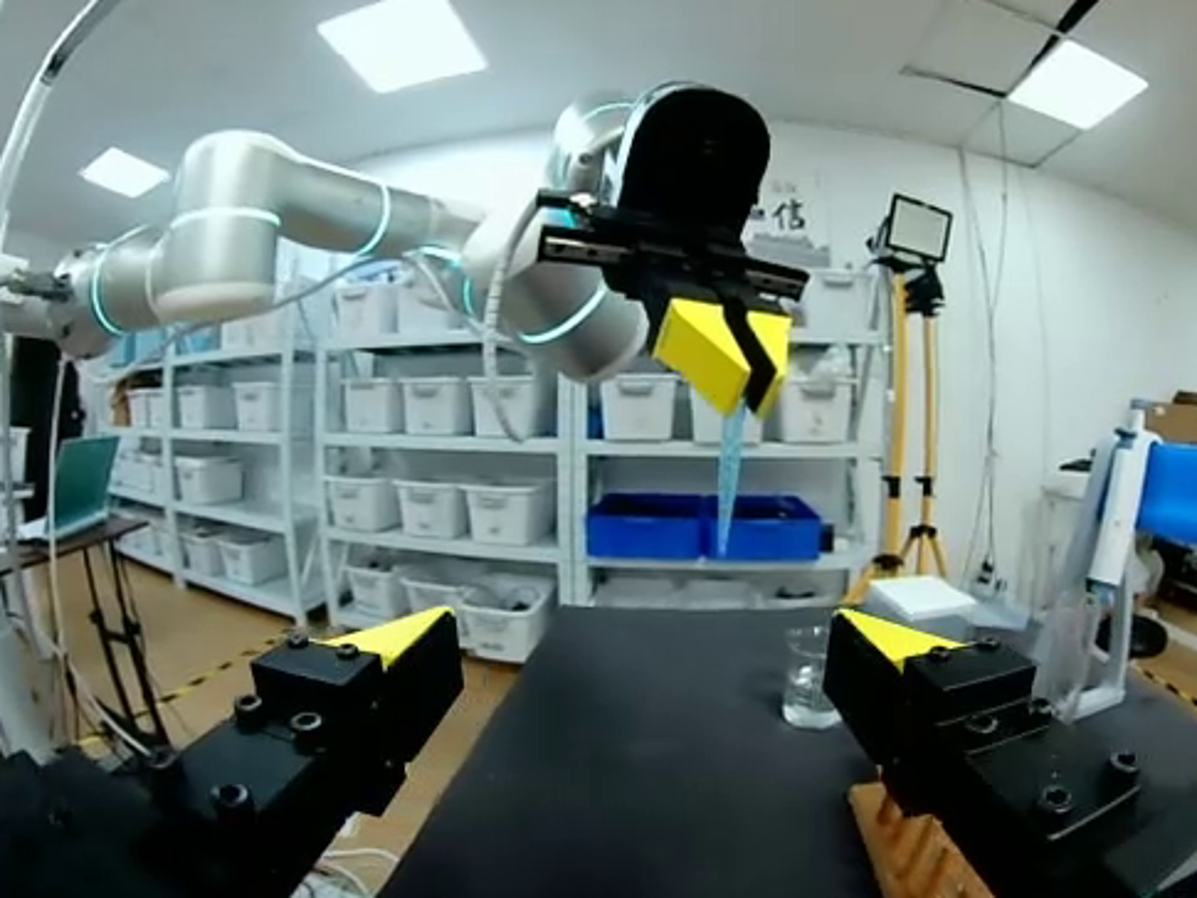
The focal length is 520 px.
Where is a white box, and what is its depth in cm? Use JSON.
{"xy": [640, 400], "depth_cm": 183.1}
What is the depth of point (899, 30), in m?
1.472
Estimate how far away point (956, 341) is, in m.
2.279
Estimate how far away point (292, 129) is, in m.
2.067
